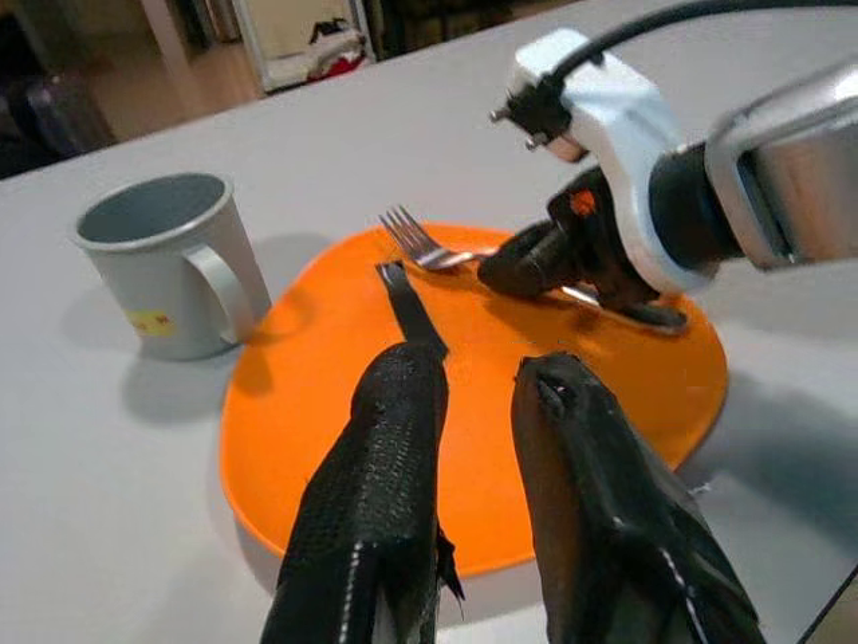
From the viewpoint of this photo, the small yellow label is 28.0 centimetres away.
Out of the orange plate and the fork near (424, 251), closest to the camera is the orange plate.
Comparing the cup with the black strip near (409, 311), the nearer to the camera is the cup.
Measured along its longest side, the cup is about 10.4 centimetres.
